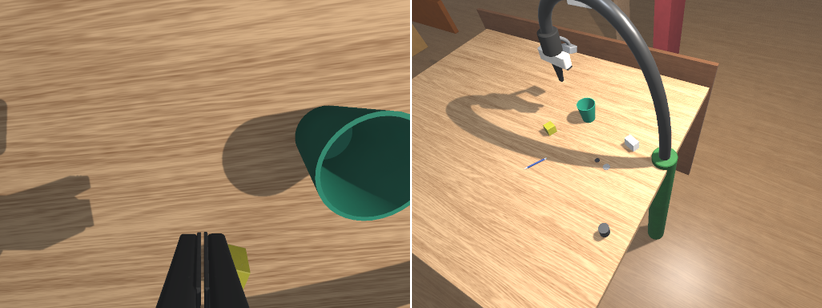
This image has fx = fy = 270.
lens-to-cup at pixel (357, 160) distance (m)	0.221
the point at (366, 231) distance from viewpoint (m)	0.272
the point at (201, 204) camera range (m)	0.264
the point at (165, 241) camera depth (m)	0.280
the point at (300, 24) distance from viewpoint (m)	0.207
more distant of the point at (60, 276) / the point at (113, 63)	point at (60, 276)
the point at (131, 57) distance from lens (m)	0.217
